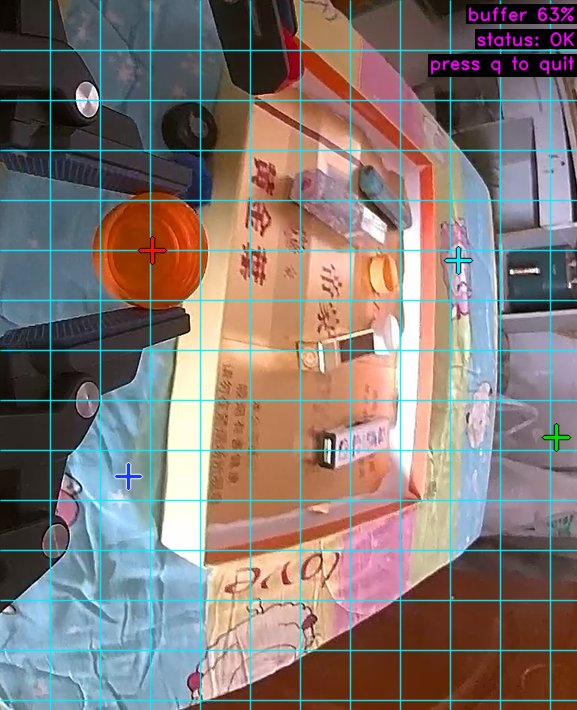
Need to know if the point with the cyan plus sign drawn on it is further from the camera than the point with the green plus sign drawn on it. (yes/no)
no
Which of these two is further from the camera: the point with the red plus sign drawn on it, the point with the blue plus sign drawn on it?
The point with the blue plus sign drawn on it is the farther one.
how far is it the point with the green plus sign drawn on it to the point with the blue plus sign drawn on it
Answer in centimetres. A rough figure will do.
That's roughly 208 centimetres.
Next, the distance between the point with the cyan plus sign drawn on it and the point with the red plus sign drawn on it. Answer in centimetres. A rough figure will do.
I'd say 48 centimetres.
